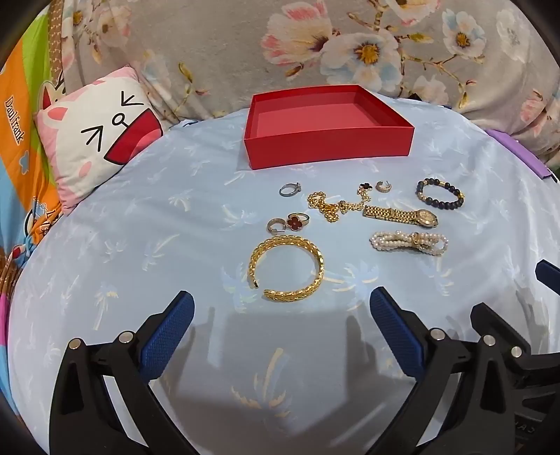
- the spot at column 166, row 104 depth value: 518 millimeters
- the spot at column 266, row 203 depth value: 232 millimeters
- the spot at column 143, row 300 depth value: 154 millimeters
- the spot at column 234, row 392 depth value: 101 millimeters
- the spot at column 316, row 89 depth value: 407 millimeters
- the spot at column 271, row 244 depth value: 184 millimeters
